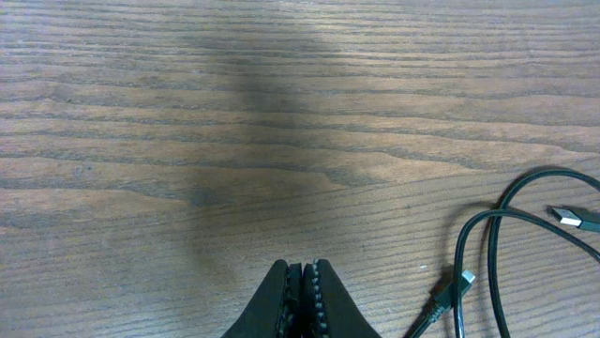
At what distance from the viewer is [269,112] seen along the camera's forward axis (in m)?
0.19

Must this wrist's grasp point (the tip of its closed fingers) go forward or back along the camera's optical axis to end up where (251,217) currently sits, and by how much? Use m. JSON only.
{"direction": "forward", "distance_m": 0.074}

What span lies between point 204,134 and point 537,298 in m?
0.23

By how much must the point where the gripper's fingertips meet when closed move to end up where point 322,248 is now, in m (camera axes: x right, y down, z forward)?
(0.012, 0.011, 0.077)

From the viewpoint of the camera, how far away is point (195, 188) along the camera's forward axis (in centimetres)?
16.8

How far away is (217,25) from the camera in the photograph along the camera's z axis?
195 millimetres

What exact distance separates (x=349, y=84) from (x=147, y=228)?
14.8 centimetres

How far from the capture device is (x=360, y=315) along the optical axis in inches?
2.42

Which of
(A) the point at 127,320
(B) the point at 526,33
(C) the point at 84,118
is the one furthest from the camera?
(B) the point at 526,33

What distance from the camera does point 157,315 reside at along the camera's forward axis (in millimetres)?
150

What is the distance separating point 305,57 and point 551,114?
0.19 metres

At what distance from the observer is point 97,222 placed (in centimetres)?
15.5

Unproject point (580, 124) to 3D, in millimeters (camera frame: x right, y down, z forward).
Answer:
(210, -34, 228)

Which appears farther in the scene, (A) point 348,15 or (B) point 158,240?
(A) point 348,15

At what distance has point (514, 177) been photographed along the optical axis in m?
0.21

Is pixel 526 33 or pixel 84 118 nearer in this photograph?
pixel 84 118

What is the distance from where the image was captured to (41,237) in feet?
0.49

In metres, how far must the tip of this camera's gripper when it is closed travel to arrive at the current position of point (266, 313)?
0.03

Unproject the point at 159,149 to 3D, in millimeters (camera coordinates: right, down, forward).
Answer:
(-80, -11, 170)

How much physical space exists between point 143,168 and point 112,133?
27mm

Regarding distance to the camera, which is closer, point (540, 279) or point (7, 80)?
point (7, 80)

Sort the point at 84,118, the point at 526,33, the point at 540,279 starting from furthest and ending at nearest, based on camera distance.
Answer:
the point at 526,33 > the point at 540,279 > the point at 84,118

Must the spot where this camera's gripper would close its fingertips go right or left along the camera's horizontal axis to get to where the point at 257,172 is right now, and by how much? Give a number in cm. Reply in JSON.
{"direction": "left", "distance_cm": 2.5}

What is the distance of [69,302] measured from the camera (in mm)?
145

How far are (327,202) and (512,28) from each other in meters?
0.21

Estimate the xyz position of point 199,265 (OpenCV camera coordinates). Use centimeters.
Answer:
(-5.4, 5.0, 15.9)

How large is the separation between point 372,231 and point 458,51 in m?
0.15
